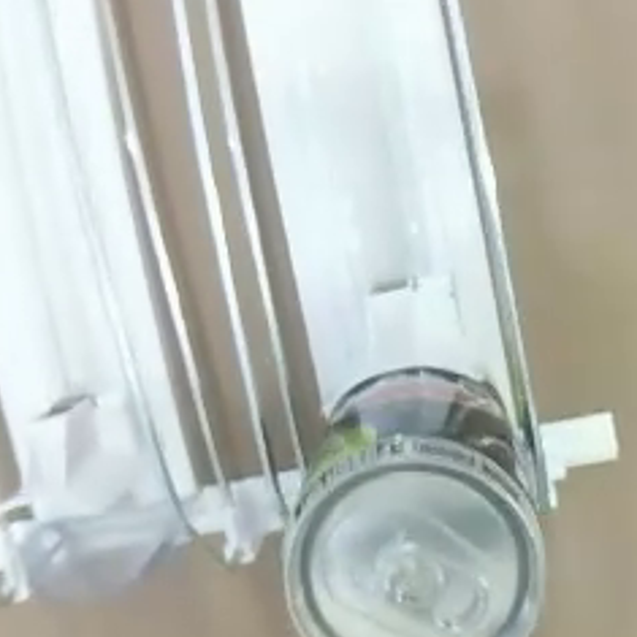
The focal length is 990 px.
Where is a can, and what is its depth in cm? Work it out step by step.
Location: (413, 548)
Endpoints: (288, 533), (538, 533)
Size in the image = 538 − 288 = 250 px
Real size ≈ 5.1 cm
Distance = focal length × real size ÷ size in the image = 990 × 5.1 ÷ 250 = 20.2 cm
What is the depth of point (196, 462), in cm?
34.3
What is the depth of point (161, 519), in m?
0.336
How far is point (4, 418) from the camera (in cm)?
34.0
